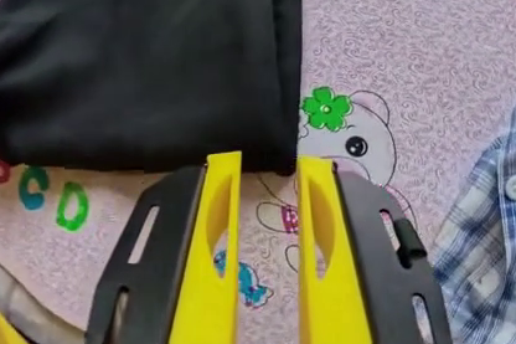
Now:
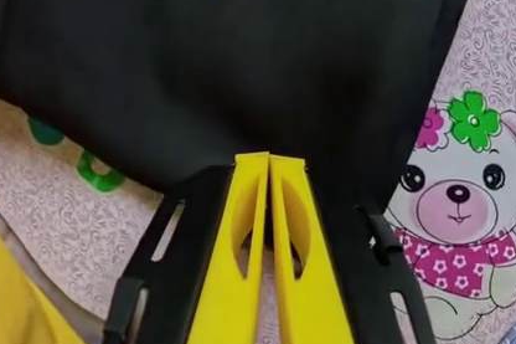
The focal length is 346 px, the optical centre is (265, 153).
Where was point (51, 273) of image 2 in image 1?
[46, 303]
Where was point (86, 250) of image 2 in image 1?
[66, 277]
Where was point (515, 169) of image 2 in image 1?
[375, 135]
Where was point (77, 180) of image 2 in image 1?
[55, 228]
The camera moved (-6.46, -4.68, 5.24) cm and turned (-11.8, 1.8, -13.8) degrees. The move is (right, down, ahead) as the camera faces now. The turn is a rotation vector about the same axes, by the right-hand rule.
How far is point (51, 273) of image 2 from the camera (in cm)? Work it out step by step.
Match in image 1: (46, 303)
Lens distortion: too large to triangulate
Estimated depth ≈ 17.6 cm
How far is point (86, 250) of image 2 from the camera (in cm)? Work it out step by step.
Match in image 1: (66, 277)
Lens distortion: too large to triangulate
Estimated depth ≈ 17.4 cm
